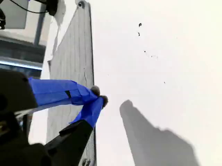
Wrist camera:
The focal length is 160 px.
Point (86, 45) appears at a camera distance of 257 millimeters.
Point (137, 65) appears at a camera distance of 145 millimeters.
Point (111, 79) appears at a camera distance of 178 millimeters.
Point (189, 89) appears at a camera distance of 103 millimeters.
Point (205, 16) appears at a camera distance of 99 millimeters.
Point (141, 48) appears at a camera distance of 143 millimeters.
